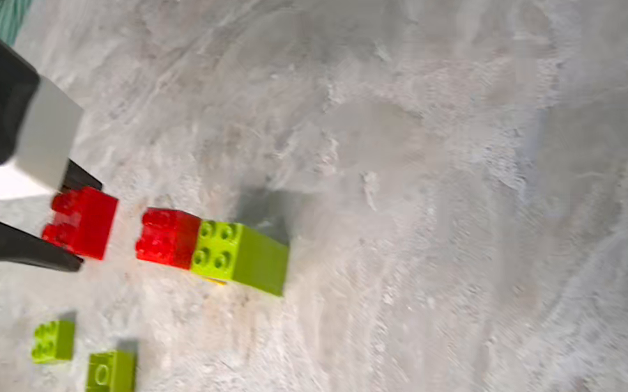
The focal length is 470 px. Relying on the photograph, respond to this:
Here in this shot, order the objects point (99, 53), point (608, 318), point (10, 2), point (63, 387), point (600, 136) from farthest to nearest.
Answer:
point (10, 2) → point (99, 53) → point (63, 387) → point (600, 136) → point (608, 318)

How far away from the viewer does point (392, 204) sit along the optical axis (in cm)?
29.9

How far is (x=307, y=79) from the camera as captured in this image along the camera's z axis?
13.85 inches

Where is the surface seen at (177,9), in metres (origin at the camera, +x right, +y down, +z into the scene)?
(-0.139, -0.178, 0.450)

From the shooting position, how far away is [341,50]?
0.35 m

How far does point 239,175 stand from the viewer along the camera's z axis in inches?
13.96

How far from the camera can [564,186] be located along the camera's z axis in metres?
0.26

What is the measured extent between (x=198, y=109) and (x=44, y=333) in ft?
0.75

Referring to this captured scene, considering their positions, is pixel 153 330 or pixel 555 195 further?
pixel 153 330

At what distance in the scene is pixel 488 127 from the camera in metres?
0.29

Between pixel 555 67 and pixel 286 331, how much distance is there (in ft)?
0.68

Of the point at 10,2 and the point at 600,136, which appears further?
the point at 10,2

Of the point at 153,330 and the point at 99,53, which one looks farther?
the point at 99,53

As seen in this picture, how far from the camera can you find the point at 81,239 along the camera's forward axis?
9.12 inches

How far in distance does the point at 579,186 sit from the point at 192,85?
0.29 metres

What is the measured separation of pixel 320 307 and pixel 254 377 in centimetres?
6.1

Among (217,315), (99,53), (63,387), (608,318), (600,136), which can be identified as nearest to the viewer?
(608,318)

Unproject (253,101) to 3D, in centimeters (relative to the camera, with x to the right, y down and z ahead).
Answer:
(-5.0, -7.1, 37.0)

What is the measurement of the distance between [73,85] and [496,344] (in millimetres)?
479

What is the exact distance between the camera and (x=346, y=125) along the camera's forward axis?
326 millimetres

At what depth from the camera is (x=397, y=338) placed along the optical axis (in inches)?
10.86

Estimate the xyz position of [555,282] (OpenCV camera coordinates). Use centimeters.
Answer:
(10.9, 3.7, 25.4)

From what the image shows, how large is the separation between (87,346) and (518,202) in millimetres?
333
